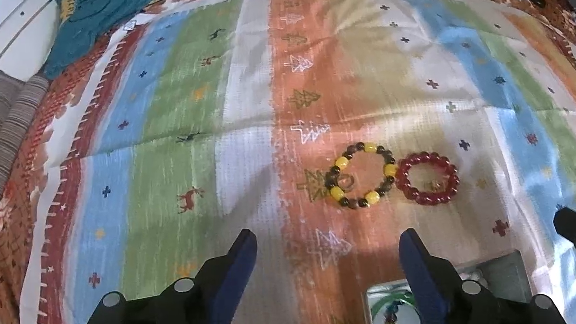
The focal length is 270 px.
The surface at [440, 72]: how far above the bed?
0 millimetres

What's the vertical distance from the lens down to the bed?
244 millimetres

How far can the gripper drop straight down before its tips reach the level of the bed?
114 millimetres

